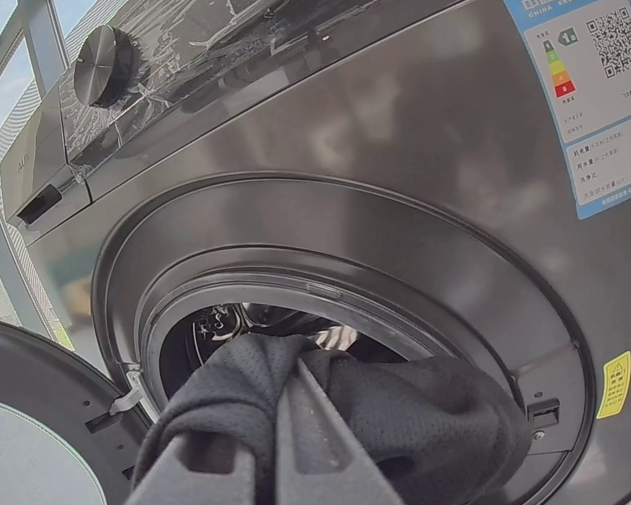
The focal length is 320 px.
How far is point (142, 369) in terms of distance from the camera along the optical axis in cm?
31.7

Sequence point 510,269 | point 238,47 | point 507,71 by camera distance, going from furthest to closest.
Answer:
point 510,269
point 238,47
point 507,71

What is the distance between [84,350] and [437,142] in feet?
1.459

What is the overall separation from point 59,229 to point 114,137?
6.08 inches

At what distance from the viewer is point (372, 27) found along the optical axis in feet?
0.411

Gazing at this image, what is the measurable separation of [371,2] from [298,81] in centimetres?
5.2

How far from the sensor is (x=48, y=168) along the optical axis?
0.730 ft

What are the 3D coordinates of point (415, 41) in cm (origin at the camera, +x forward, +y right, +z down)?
(12.4, 4.9, -9.3)

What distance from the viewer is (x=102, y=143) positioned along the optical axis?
0.193m

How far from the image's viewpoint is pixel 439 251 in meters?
0.170

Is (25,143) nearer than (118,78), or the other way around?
(118,78)

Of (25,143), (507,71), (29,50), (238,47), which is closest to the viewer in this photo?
(507,71)

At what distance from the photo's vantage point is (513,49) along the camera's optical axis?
11.5cm

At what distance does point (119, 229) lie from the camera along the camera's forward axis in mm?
232

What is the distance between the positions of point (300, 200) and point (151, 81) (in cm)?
11.9

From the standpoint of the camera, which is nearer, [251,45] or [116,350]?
[251,45]

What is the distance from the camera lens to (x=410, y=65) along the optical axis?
130 millimetres

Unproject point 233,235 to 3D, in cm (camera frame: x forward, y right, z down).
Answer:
(20.9, -5.4, -1.0)

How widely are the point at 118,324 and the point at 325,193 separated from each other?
0.271m

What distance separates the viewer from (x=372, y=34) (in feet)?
0.417

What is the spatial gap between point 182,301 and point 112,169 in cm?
11.8

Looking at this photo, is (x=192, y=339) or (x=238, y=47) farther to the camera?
(x=192, y=339)

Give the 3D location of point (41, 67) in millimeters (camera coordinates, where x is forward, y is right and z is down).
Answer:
(929, -1213, -777)
